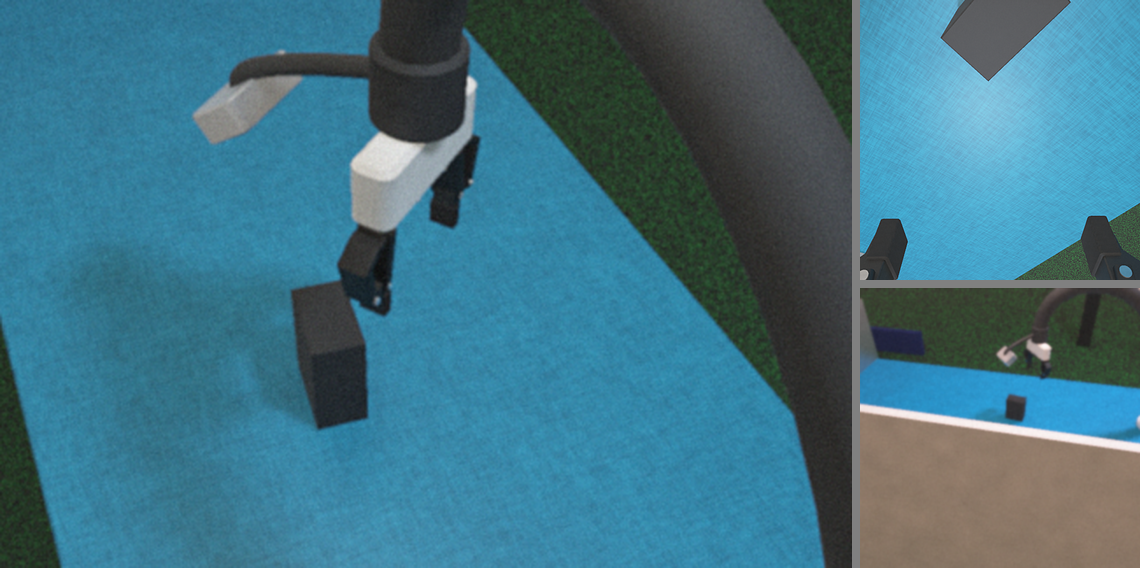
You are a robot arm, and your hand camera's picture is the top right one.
In this image, which is closer: the box at (x=997, y=30) or the point at (x=1085, y=49)? -> The box at (x=997, y=30) is nearer.
what depth is the point at (x=1089, y=112) at
[centimeters] Round it. -> About 30 cm.
What distance separates the point at (x=943, y=112) from the camera? [centimeters] Round it. -> Roughly 30 cm.
Which of the point at (x=941, y=271) or the point at (x=1099, y=115) is the shorter distance from the camera? -> Looks like the point at (x=1099, y=115).
